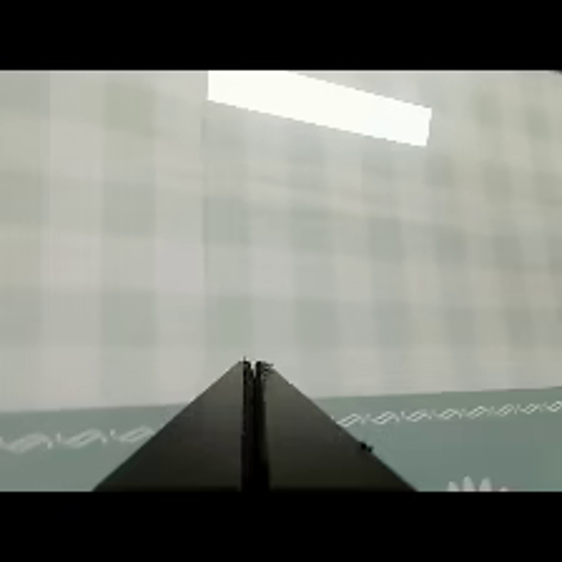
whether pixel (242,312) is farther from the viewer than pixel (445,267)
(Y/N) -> N
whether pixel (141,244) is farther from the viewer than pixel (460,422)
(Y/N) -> N
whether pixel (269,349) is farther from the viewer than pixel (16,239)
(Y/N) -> Y
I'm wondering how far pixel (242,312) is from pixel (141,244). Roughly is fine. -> Around 4in
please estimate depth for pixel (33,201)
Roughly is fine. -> Around 16in
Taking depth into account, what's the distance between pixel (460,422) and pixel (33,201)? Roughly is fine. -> Around 16in
